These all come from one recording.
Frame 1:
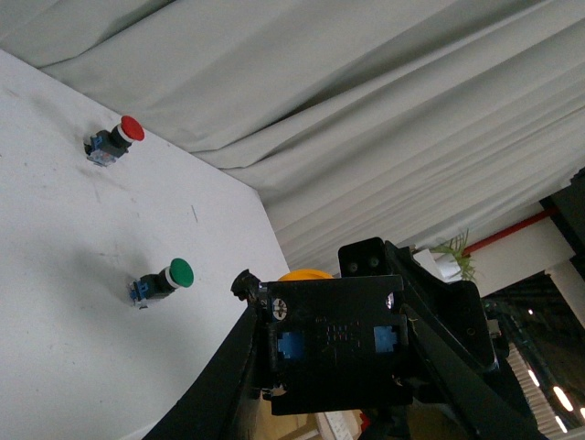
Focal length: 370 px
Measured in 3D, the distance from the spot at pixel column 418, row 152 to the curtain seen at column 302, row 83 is 0.438 m.
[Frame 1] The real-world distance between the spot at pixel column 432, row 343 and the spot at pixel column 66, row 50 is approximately 0.554 m.
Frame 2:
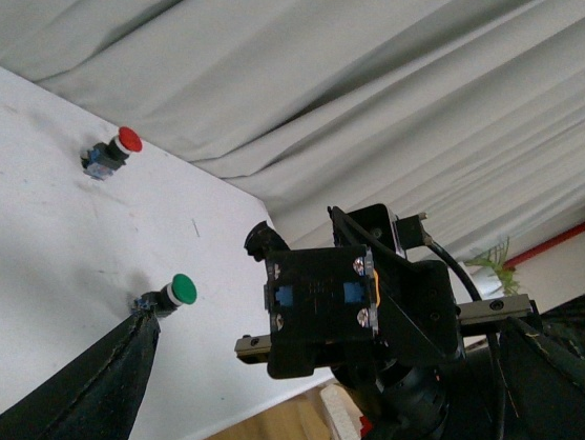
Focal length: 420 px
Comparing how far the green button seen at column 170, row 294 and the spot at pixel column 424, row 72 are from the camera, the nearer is the green button seen at column 170, row 294.
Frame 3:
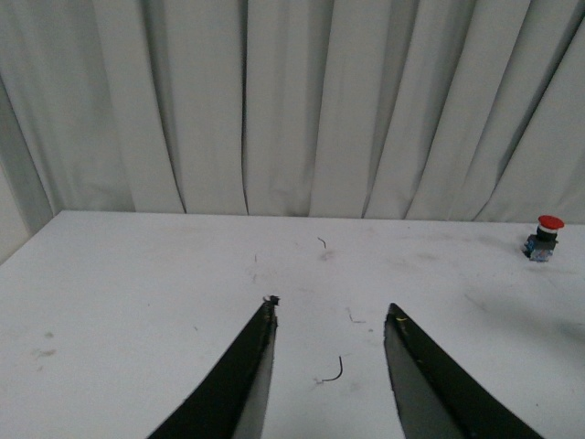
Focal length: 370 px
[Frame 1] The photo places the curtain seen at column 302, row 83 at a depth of 0.660 m.
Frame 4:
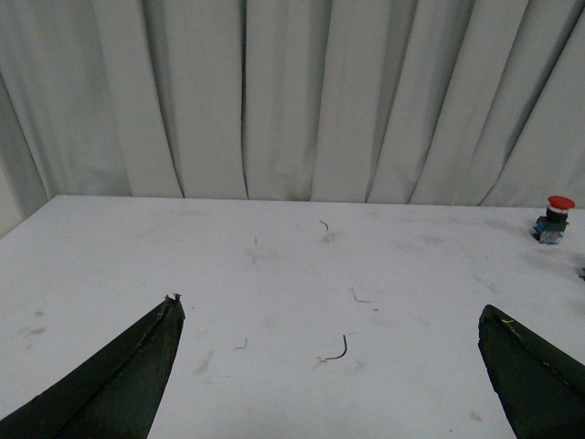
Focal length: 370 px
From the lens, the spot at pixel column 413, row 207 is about 0.706 m away.
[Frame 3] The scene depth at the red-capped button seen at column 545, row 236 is 0.605 m.
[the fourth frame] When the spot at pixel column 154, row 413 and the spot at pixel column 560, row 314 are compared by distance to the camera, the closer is the spot at pixel column 154, row 413.
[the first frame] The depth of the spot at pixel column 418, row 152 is 0.957 m.
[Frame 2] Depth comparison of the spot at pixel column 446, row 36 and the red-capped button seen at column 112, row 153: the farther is the spot at pixel column 446, row 36.
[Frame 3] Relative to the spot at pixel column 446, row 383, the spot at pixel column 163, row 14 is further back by 0.437 m.
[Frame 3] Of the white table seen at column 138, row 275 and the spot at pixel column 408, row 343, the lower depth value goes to the spot at pixel column 408, row 343.
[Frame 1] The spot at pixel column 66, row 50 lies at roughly 0.460 m from the camera.
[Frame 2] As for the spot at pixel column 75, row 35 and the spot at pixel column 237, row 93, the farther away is the spot at pixel column 237, row 93.
